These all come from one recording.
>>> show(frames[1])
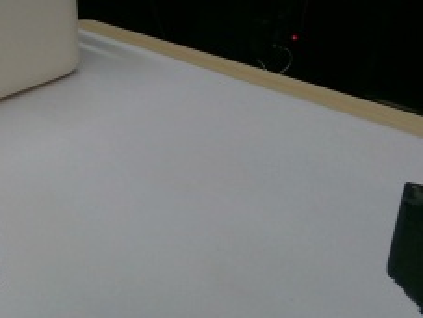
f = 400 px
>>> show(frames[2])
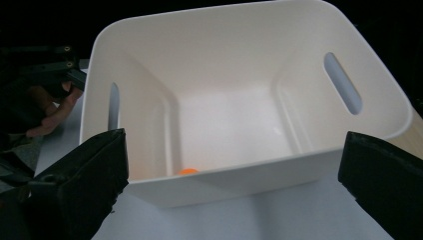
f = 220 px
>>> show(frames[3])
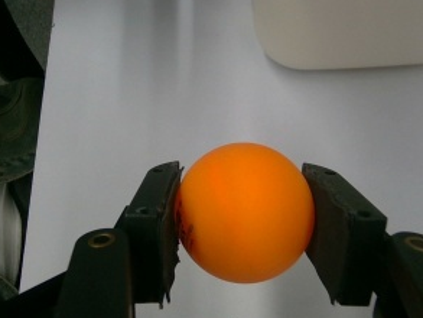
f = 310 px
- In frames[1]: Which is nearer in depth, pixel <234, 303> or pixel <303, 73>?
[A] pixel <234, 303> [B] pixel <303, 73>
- [A]
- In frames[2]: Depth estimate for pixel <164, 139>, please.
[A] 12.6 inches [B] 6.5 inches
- [A]
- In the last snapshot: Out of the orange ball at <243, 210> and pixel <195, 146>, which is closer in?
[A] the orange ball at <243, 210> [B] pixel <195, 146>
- [A]
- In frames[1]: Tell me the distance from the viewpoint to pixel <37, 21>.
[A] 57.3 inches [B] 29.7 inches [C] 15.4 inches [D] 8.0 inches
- [C]
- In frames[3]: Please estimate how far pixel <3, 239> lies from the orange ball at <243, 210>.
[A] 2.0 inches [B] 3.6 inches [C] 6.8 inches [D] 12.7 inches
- [D]
